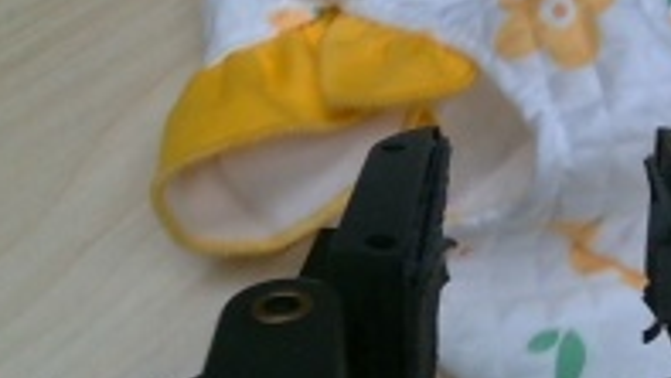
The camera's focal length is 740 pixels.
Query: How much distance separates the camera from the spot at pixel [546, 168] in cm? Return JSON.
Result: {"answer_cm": 15.3}
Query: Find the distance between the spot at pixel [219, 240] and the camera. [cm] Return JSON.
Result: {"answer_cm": 18.6}
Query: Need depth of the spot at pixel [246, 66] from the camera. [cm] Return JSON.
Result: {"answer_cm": 18.2}
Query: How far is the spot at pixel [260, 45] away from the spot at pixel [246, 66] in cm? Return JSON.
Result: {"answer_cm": 1.0}
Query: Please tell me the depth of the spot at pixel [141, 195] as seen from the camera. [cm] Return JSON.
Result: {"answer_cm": 20.1}
